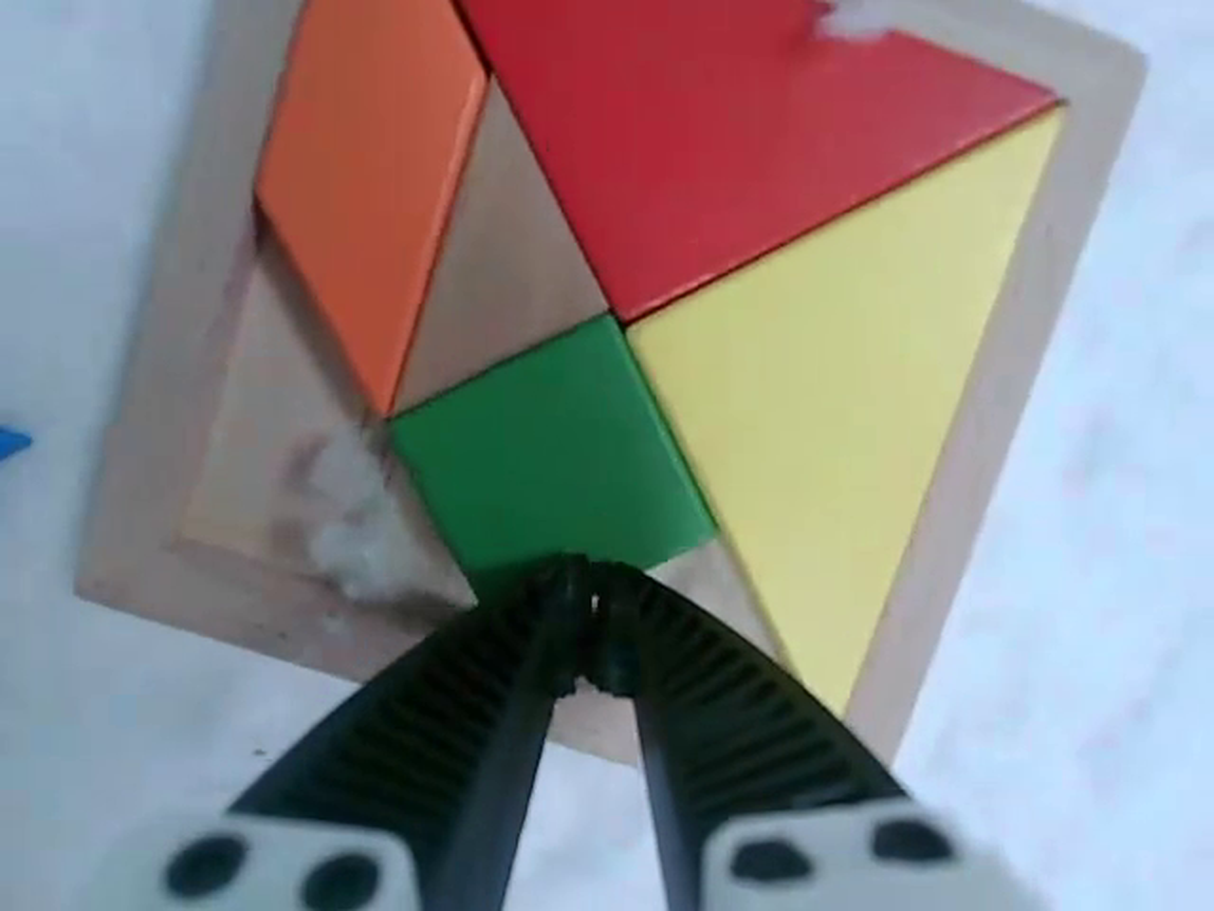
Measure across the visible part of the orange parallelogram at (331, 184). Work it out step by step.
Actual size ~ 2.4 cm
Edges: (259, 165), (448, 215)
Size in pixels = sqrt((448 - 259)**2 + (215 - 165)**2) = 196 px
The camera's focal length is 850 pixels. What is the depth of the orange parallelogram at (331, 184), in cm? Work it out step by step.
Distance from the camera = focal length * actual size / size in pixels = 850 * 2.4 / 196 = 10.4 cm
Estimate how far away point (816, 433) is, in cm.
11.9
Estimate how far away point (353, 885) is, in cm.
7.0
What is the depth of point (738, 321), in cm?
11.6
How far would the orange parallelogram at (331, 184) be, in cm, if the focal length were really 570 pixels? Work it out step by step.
Distance from the camera = focal length * actual size / size in pixels = 570 * 2.4 / 196 = 7.0 cm
